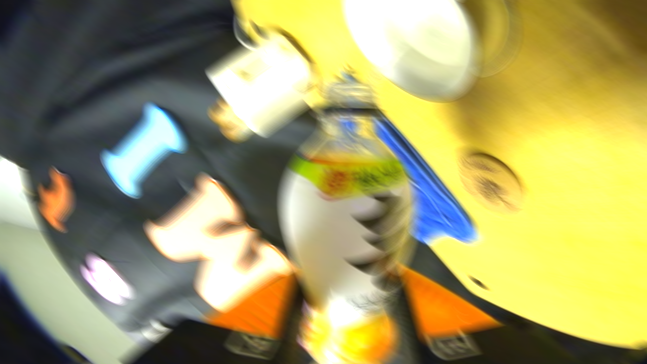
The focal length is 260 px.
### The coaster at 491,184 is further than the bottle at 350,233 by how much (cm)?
13.5

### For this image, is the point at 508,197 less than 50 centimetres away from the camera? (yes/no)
Yes.

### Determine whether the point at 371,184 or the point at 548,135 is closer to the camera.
point at 371,184

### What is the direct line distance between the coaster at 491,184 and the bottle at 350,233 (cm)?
21.3

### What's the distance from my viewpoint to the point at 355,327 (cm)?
11.0

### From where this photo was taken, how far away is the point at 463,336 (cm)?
6.4

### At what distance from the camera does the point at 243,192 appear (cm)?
69.2

